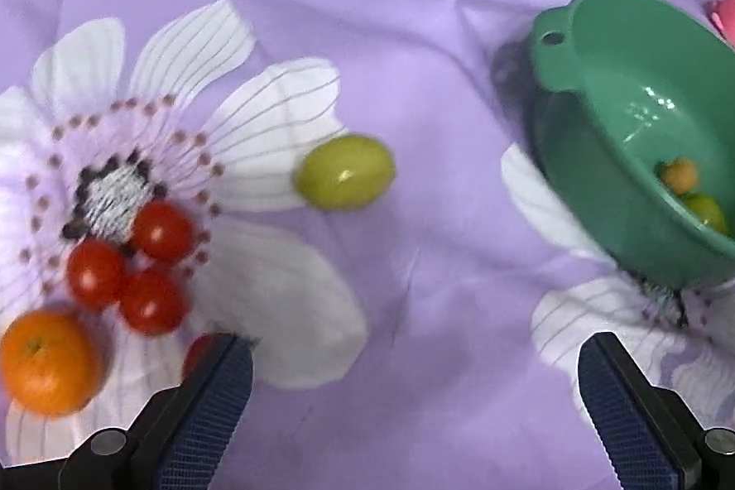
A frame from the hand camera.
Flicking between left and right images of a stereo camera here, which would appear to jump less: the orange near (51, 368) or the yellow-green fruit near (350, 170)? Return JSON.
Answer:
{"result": "the yellow-green fruit"}
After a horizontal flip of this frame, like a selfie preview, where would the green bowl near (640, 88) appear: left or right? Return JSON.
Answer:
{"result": "left"}
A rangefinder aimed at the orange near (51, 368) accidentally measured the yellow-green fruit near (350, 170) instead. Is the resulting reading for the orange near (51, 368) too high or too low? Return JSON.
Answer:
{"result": "too high"}
